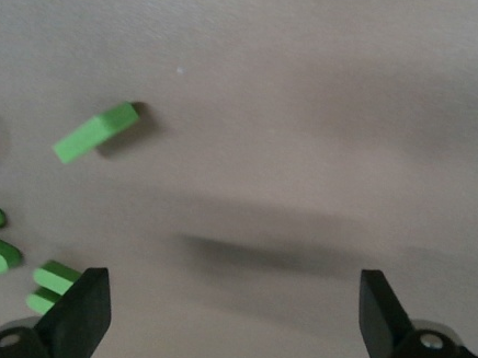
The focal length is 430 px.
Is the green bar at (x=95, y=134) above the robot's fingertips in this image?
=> yes
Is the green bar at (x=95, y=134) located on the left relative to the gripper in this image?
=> yes
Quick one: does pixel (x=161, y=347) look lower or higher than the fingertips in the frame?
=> lower
